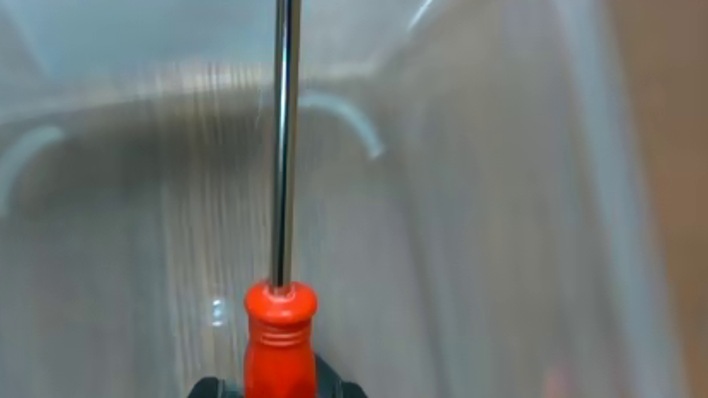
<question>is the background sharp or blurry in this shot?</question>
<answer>The background is blurry.</answer>
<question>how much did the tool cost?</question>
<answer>Can't tell from a photo.</answer>
<question>The spot at pixel (x=83, y=47) — depth in centimetres? Roughly is fine. Don't use digits.</question>
<answer>nineteen centimetres</answer>
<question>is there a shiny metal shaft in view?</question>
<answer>Yes, a shiny metal shaft runs down from the top edge of the photo.</answer>
<question>What distance is the red-handled screwdriver near (x=282, y=352) from the camera at in centimetres? Roughly is fine. Don't use digits.</question>
<answer>eight centimetres</answer>
